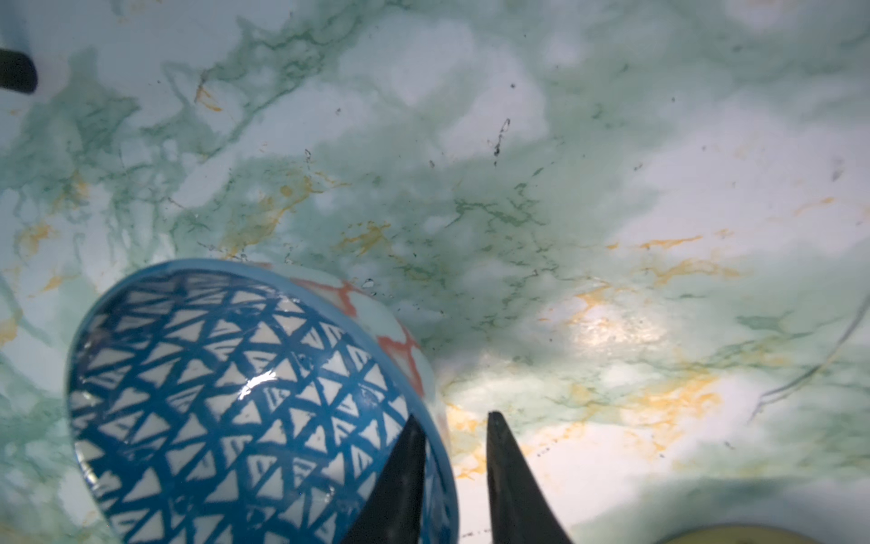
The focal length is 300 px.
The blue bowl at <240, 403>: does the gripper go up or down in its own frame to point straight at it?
down
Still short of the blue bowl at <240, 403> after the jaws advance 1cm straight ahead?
yep
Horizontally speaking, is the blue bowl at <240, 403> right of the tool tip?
nope
